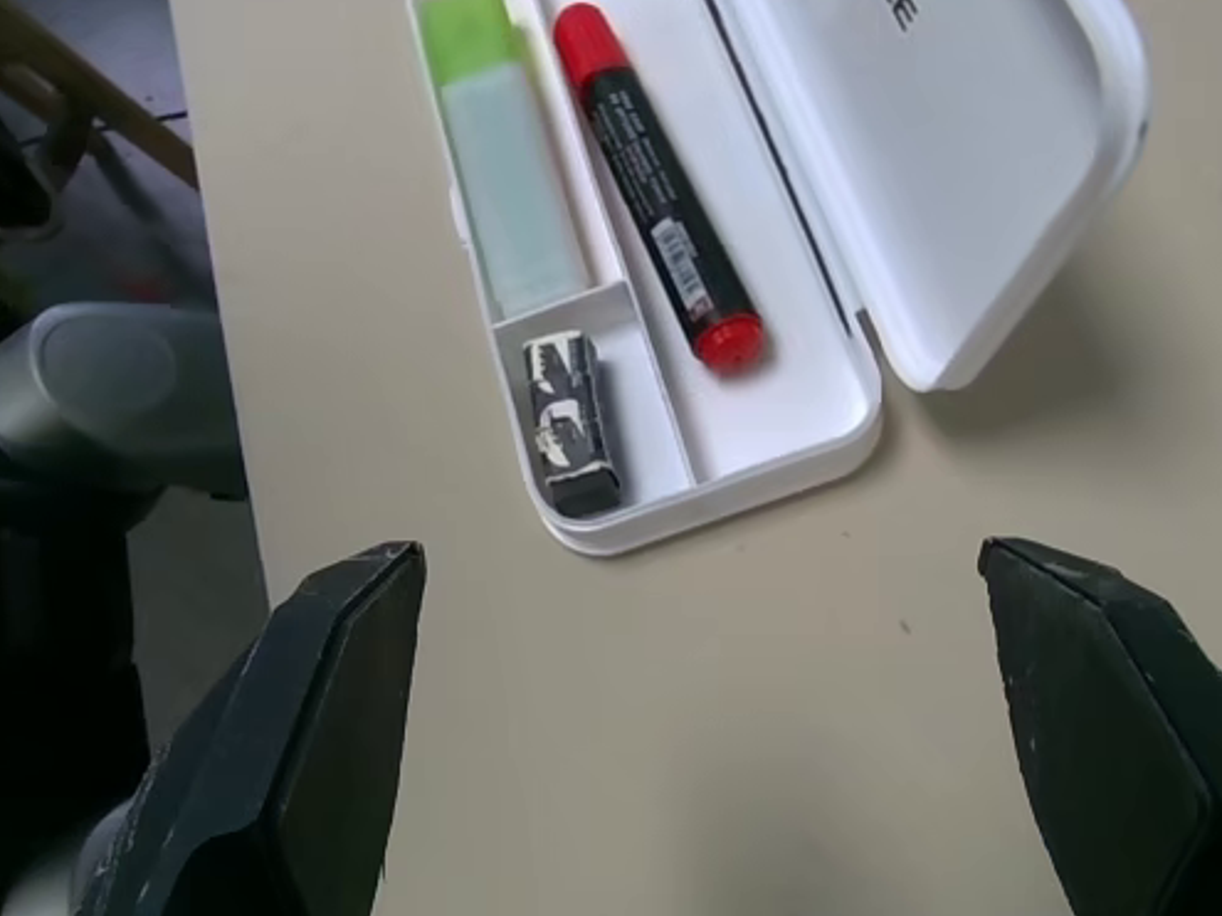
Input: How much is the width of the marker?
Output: 16 millimeters.
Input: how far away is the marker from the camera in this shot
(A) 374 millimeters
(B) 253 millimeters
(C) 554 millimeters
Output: (B) 253 millimeters
